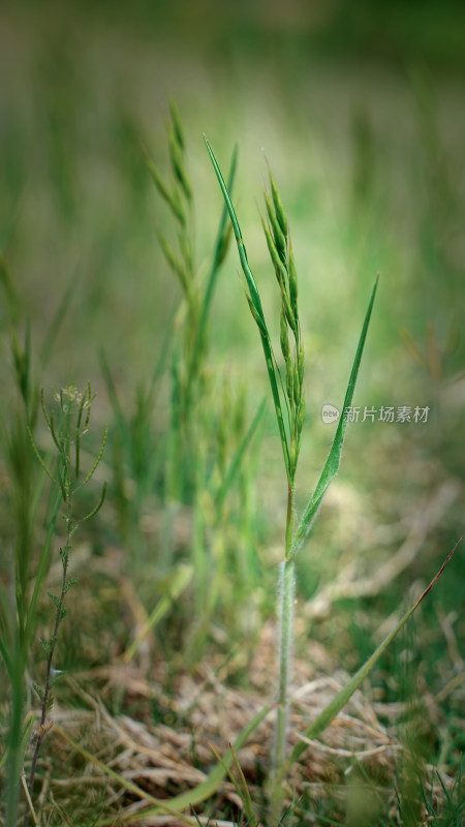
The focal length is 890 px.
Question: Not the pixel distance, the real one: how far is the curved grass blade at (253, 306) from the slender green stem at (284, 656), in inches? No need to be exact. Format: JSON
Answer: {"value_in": 3}

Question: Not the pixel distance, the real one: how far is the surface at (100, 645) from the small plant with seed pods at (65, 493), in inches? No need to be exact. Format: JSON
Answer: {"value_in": 4}

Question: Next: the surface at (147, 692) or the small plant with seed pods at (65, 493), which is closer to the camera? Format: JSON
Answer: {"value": "small plant with seed pods at (65, 493)"}

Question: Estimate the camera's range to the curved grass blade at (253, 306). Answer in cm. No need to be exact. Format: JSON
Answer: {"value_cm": 21}

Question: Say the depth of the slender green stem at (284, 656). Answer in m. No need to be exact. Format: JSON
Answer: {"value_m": 0.22}

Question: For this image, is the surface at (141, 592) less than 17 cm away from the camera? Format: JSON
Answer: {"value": false}

